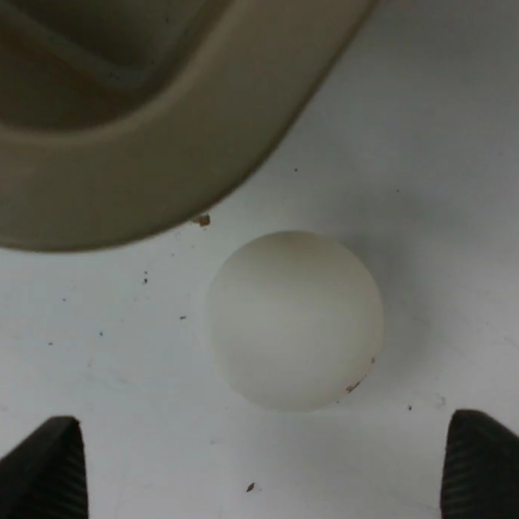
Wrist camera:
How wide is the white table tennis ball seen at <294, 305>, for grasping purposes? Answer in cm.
4.5 cm
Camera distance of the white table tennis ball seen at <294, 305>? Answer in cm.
17.5 cm
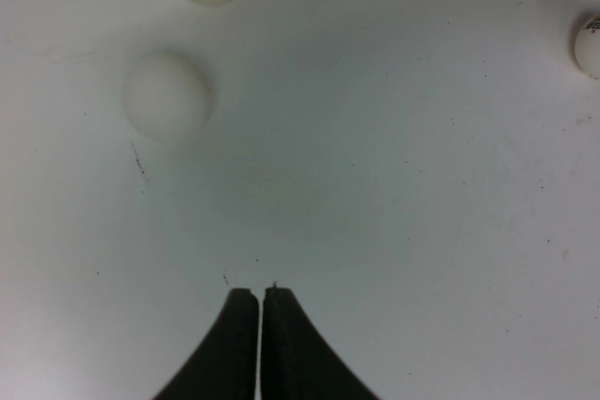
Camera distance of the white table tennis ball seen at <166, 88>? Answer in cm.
26.0 cm
